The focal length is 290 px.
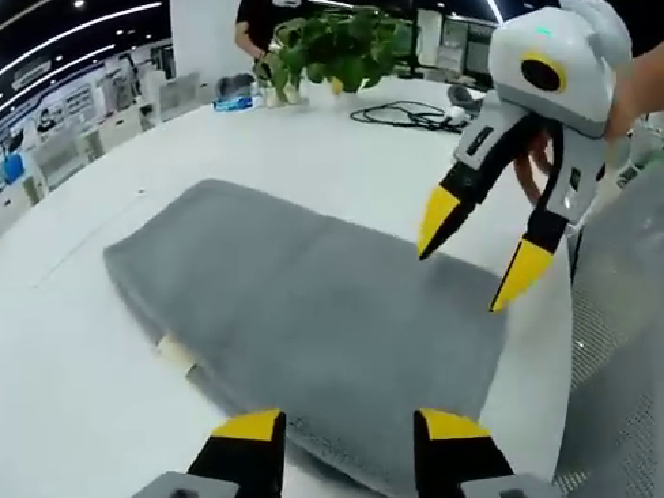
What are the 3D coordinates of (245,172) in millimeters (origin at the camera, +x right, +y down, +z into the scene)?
(-129, -115, 408)

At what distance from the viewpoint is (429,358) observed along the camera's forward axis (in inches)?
6.72

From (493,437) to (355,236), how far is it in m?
0.206

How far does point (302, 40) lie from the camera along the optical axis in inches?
22.86

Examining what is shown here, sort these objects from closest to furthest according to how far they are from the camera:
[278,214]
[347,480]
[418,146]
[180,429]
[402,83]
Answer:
[347,480] → [180,429] → [278,214] → [418,146] → [402,83]

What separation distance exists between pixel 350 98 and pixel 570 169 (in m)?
0.844

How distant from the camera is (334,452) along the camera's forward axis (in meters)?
0.127

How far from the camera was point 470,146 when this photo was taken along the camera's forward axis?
17.2 centimetres

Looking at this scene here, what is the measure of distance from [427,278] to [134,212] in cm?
40.3

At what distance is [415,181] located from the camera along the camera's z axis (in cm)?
36.6

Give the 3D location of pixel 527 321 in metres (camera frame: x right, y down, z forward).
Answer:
(0.156, 0.055, 0.189)

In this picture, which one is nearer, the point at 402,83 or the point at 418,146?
the point at 418,146

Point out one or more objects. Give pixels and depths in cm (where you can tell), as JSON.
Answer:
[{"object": "person", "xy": [257, 19]}, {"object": "small tag", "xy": [174, 353], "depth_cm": 18.1}, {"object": "white tabletop", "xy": [45, 361]}, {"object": "towel", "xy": [304, 310], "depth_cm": 20.6}, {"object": "green plant", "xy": [346, 44], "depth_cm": 56.2}, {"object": "black cable", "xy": [404, 119]}]

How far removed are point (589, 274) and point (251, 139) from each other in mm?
592

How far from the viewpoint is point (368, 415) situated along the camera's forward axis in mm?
143

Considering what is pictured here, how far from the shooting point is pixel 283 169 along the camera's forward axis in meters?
0.406

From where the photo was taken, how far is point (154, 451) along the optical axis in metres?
0.123

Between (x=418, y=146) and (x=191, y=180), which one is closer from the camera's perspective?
(x=191, y=180)
